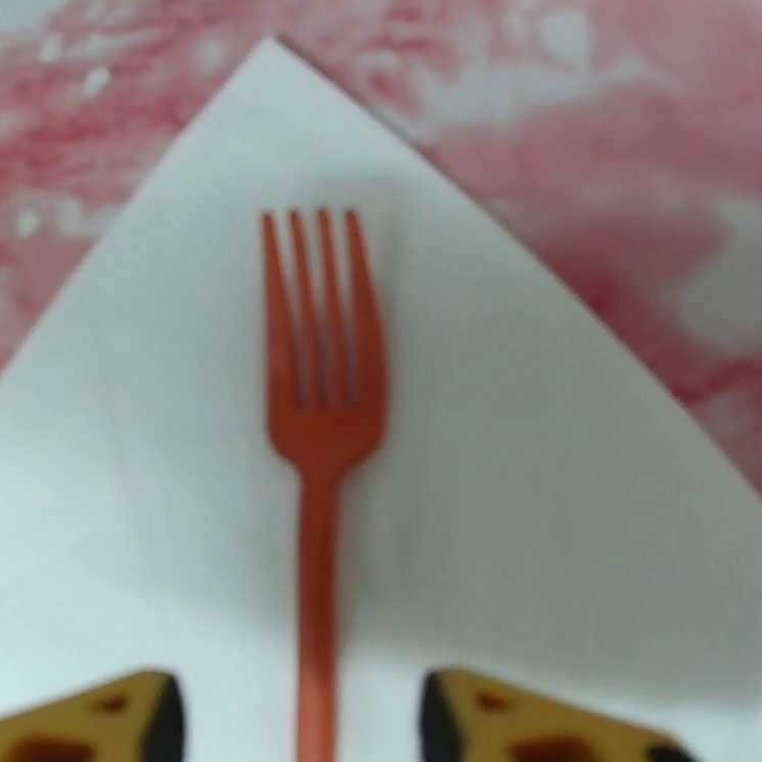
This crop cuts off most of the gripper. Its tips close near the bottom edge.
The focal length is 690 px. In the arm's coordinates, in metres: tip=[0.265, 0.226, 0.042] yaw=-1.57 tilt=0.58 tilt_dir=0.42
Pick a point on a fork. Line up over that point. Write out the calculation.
Fork: pixel (317, 409)
Spot straight below the gripper: (367, 627)
Offset right in the image ≈ -0.009 m
Offset up in the image ≈ 0.043 m
Image right, in the arm's axes = (cos(yaw), sin(yaw)) = (cos(-1.57), sin(-1.57)) = (0.001, -1.000)
Image up, in the arm's axes = (-sin(yaw), cos(yaw)) = (1.000, 0.001)
Move = offset right · image right + offset up · image up = -0.009 · (0.001, -1.000) + 0.043 · (1.000, 0.001) = (0.043, 0.009) m
New position = tip + move = (0.265, 0.226) + (0.043, 0.009) = (0.308, 0.235) m
Length of the move = √(0.043² + 0.009²) = 0.044 m
Lined up already (within 0.02 m)? 0.044 ≥ 0.02, so no
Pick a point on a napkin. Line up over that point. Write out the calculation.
Napkin: pixel (96, 490)
Spot straight below the gripper: (367, 627)
Offset right in the image ≈ -0.059 m
Offset up in the image ≈ 0.025 m
Image right, in the arm's axes = (cos(yaw), sin(yaw)) = (cos(-1.57), sin(-1.57)) = (0.001, -1.000)
Image up, in the arm's axes = (-sin(yaw), cos(yaw)) = (1.000, 0.001)
Move = offset right · image right + offset up · image up = -0.059 · (0.001, -1.000) + 0.025 · (1.000, 0.001) = (0.025, 0.059) m
New position = tip + move = (0.265, 0.226) + (0.025, 0.059) = (0.290, 0.285) m
Length of the move = √(0.025² + 0.059²) = 0.064 m
Lined up already (within 0.02 m)? 0.064 ≥ 0.02, so no
